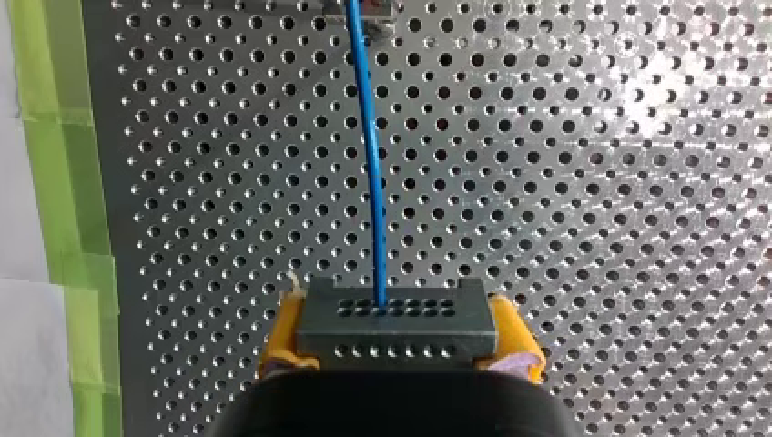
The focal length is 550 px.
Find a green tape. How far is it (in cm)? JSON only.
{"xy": [46, 22], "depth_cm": 35.6}
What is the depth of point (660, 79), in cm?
34.1
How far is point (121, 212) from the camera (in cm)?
38.7
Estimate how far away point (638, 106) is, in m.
0.346
